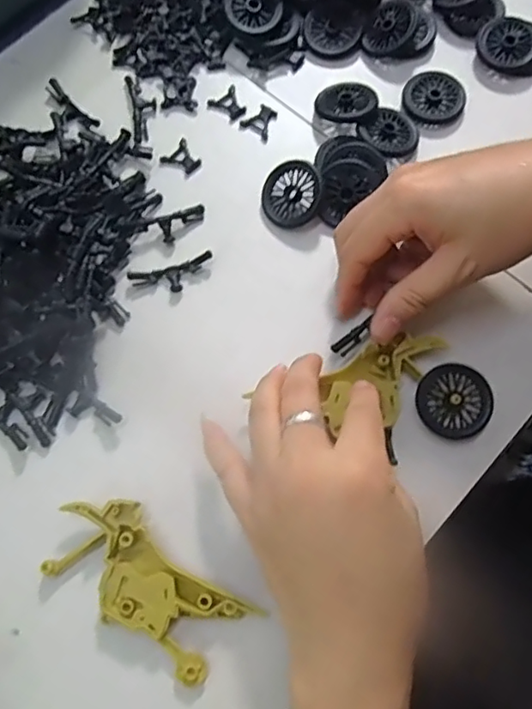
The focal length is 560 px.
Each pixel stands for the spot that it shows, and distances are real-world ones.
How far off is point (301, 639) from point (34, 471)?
0.528ft

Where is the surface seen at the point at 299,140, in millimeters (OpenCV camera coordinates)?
(21, -133, 350)

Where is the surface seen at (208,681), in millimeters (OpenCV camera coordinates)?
(-27, 152, 263)

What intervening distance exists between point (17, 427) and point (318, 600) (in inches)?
7.08

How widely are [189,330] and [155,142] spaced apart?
125 mm

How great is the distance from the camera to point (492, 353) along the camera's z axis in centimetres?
30.8

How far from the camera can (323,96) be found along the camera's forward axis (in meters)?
0.349

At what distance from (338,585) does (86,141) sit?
0.291 m

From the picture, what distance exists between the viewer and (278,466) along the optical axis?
23.1cm

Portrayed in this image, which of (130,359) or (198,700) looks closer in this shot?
(198,700)

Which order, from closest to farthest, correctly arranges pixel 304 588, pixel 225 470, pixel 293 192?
pixel 304 588 → pixel 225 470 → pixel 293 192

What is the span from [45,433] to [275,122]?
0.230 metres

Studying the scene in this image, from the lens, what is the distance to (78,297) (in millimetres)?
305

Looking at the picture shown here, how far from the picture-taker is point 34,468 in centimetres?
29.4

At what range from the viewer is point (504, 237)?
0.814 ft

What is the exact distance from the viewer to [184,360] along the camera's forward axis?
31.2cm

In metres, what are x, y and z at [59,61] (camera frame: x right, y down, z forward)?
(-0.134, -0.191, 0.368)

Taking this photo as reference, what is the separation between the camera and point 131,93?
360 mm

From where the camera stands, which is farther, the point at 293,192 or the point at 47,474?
the point at 293,192

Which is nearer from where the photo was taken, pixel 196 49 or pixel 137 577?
pixel 137 577

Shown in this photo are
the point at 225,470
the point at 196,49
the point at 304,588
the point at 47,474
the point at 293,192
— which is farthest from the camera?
the point at 196,49

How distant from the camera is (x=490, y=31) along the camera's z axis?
35.5cm

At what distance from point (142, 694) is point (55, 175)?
283mm
